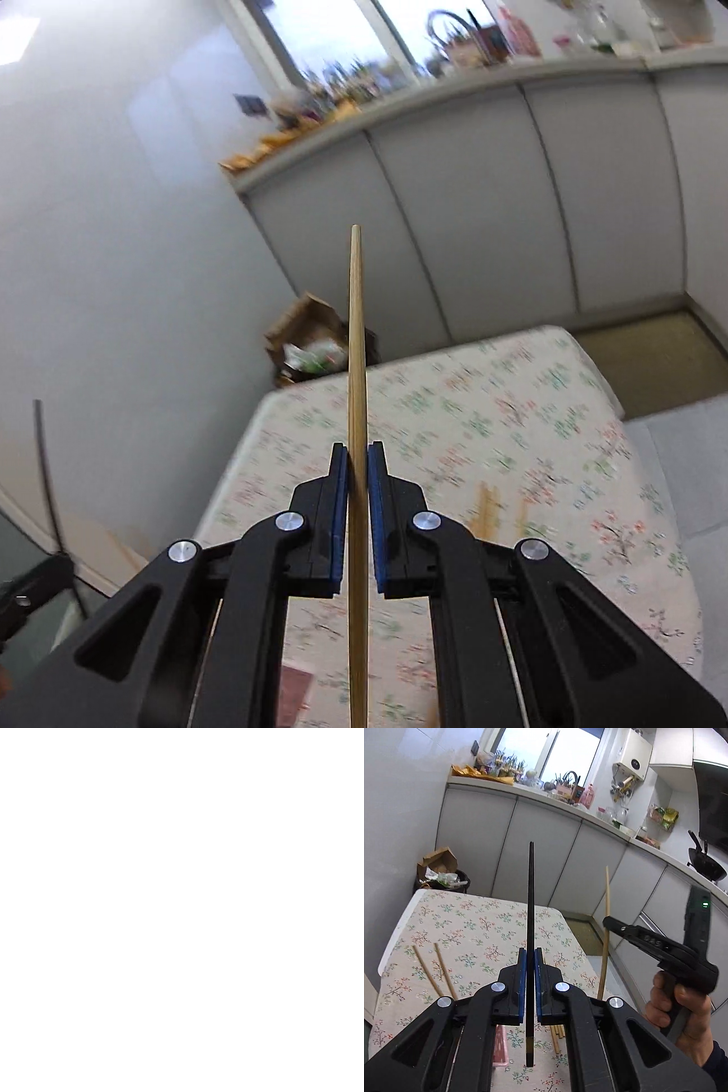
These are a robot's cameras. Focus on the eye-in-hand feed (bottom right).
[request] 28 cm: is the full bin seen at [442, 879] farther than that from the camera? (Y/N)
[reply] Y.
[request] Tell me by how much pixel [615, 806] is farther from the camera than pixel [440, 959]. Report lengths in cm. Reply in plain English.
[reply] The range offset of pixel [615, 806] beyond pixel [440, 959] is 106.5 cm.
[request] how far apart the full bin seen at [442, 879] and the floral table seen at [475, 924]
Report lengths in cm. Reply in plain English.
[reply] In the real scene, the full bin seen at [442, 879] and the floral table seen at [475, 924] are separated by 30.6 cm, point to point.
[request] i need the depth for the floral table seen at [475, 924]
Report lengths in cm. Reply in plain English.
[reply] The floral table seen at [475, 924] has a depth from the camera of 49.6 cm.
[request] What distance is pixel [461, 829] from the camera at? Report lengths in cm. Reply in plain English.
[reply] Looking through the camera, pixel [461, 829] is about 79.7 cm away.
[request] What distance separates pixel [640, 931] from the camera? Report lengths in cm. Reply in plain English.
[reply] Pixel [640, 931] sits 17.0 cm from the camera.
